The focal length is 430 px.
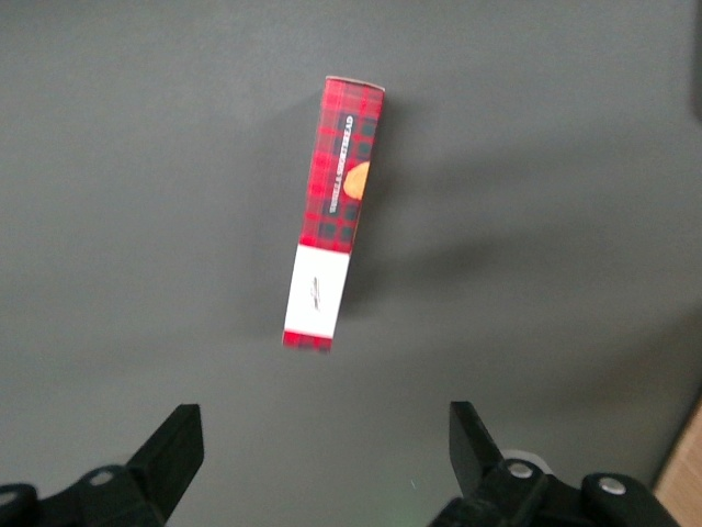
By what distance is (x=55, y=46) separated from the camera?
0.363 metres

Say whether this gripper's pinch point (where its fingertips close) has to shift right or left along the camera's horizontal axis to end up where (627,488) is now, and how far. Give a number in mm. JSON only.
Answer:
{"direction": "right", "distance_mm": 72}

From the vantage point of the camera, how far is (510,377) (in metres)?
0.484

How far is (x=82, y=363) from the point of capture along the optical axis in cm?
48.1

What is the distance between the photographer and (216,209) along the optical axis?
415mm

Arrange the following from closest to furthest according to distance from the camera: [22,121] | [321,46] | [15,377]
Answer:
[321,46] → [22,121] → [15,377]

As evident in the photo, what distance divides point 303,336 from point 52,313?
11.93 inches

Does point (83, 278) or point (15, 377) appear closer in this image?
point (83, 278)

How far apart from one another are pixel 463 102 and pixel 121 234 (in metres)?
0.353

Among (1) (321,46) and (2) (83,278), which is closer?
(1) (321,46)

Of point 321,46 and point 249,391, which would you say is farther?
point 249,391

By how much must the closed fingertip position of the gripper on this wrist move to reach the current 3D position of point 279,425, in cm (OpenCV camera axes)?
(-7.8, 13.6, 34.8)

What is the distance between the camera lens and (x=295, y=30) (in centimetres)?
35.7

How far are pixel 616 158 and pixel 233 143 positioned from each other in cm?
35.8

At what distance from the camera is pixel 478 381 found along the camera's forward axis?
0.487 m

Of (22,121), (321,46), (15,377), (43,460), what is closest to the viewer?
(321,46)

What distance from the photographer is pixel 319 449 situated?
1.723 feet

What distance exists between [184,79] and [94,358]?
1.056 feet

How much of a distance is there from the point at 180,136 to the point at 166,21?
0.305 feet

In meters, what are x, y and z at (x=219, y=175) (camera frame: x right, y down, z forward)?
(-0.127, -0.089, 0.402)

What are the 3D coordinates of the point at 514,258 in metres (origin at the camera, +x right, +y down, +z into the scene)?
(0.164, -0.011, 0.432)

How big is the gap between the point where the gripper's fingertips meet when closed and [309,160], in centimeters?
28.1

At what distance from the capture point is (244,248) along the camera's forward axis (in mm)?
429

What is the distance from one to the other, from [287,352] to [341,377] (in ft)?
0.221

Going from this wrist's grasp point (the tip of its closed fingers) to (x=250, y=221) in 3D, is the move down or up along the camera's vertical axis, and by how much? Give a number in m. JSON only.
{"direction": "up", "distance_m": 0.100}

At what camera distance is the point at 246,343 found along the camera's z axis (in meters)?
0.470

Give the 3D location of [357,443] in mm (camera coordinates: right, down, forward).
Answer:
(4, 213, 521)
